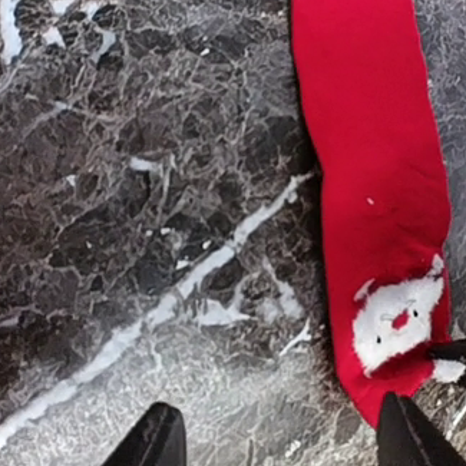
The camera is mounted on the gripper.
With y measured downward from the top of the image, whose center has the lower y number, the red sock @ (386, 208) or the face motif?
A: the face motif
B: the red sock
B
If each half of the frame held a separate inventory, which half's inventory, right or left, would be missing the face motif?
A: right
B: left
B
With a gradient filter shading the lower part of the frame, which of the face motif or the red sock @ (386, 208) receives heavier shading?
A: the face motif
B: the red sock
A
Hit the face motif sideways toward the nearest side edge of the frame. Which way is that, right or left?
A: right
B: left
A
